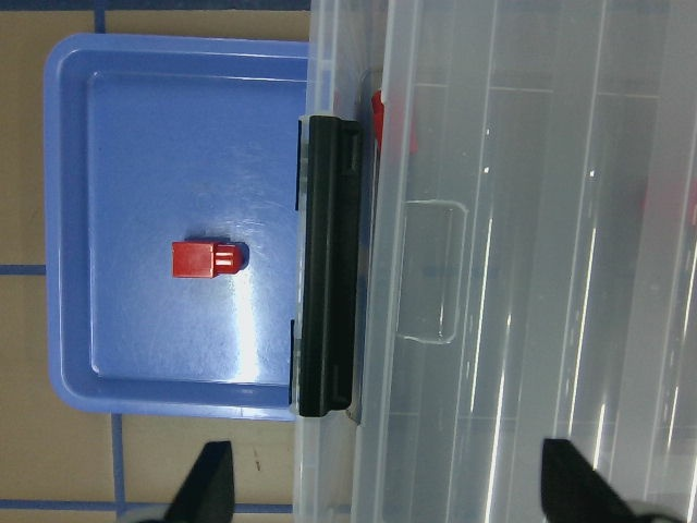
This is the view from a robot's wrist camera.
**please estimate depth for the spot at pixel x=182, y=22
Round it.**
0.45 meters

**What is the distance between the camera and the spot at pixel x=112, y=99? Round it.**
0.45 meters

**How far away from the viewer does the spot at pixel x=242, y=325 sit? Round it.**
0.47 meters

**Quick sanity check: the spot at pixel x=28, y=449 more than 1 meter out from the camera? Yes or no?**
No

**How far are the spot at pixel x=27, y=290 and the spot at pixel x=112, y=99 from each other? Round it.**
0.20 meters

